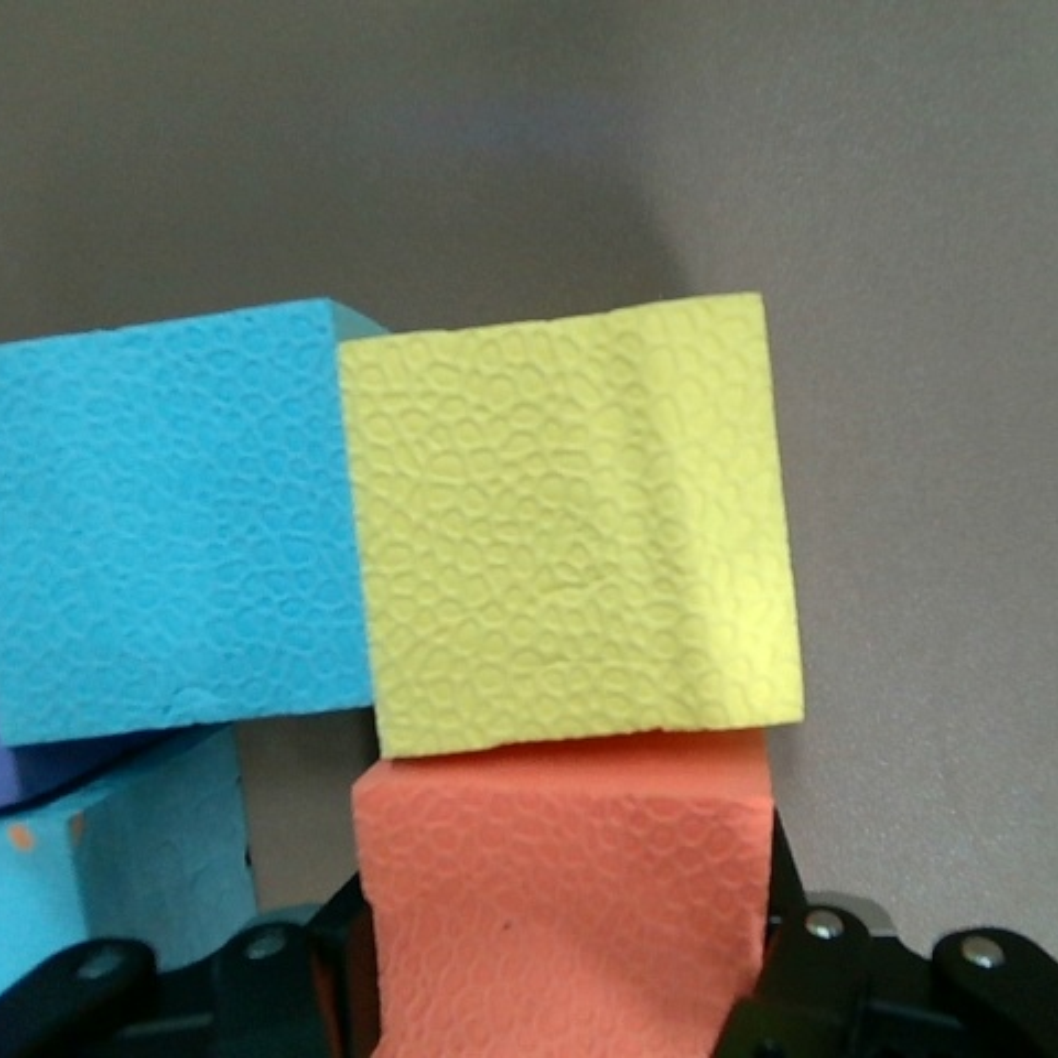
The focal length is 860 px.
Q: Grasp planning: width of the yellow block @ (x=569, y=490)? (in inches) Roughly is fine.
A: 2 inches
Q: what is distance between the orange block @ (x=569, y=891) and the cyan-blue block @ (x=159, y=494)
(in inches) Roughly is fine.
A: 3 inches
